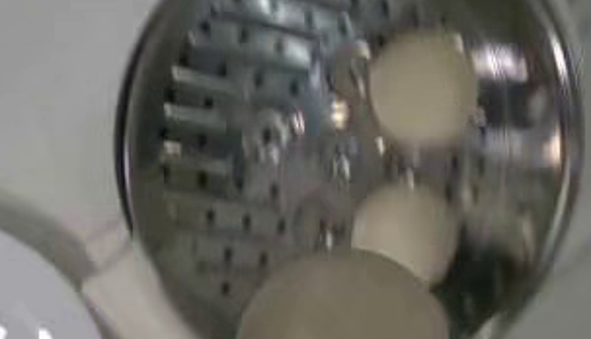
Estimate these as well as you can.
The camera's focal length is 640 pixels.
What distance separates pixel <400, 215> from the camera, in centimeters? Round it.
42 centimeters.
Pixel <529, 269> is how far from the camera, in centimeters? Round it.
42 centimeters.
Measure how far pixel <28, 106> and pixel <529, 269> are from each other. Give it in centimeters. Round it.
39 centimeters.
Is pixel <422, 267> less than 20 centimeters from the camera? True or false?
False.
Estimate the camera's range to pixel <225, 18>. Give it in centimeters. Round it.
41 centimeters.
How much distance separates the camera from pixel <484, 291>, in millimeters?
420 millimeters.
